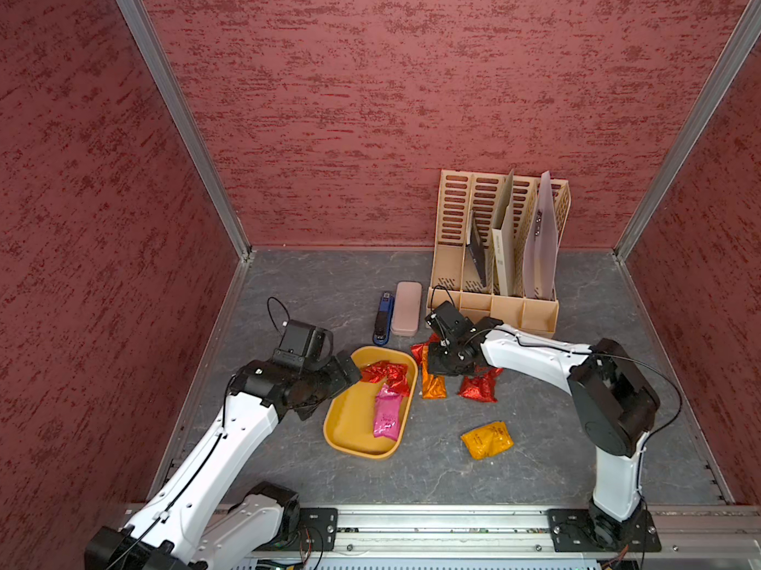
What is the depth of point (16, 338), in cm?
55.7
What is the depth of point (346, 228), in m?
1.21
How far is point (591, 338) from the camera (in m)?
1.04
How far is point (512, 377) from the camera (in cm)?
96.2
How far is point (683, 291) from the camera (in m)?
1.00
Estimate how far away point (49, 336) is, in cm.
60.5
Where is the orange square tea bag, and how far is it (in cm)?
(487, 440), 84.0 cm
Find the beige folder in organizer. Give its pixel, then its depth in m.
(504, 254), 0.918 m
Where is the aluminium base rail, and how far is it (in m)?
(445, 531), 0.770 m
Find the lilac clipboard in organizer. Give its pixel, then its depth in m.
(539, 267), 1.189 m
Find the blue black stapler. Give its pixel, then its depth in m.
(380, 336), 1.020 m
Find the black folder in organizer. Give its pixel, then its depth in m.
(476, 250), 1.044 m
